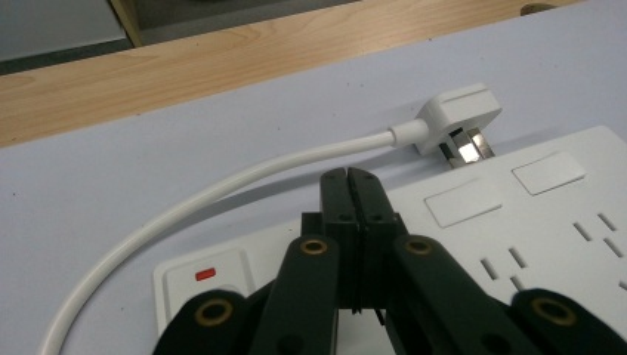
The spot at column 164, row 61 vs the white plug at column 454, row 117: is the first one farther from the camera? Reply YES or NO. YES
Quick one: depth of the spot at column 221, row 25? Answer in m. approx. 1.321 m
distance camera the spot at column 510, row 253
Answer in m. approx. 0.119 m
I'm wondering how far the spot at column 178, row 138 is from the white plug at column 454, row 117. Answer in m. approx. 0.143 m
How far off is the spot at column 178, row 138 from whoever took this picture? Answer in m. approx. 0.178 m
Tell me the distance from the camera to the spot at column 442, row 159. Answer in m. approx. 0.172 m
